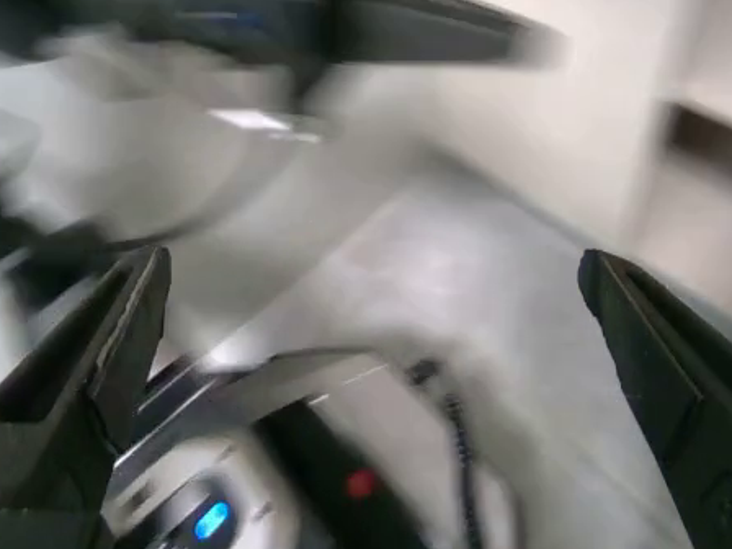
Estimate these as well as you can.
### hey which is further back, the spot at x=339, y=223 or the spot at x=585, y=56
the spot at x=339, y=223

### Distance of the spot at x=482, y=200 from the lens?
40.2 in

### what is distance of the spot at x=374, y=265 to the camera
41.3 in

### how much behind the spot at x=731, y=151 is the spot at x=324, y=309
9.7 in

